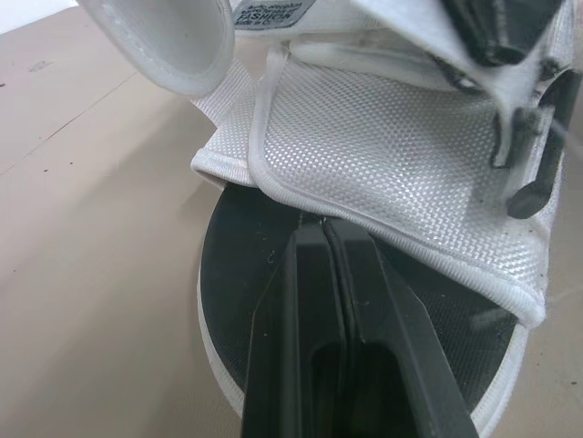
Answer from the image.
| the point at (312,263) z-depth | 0.067 m. |
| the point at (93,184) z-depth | 0.183 m. |
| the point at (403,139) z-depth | 0.090 m. |
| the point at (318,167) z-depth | 0.092 m. |
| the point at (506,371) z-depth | 0.082 m. |
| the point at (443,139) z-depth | 0.088 m. |
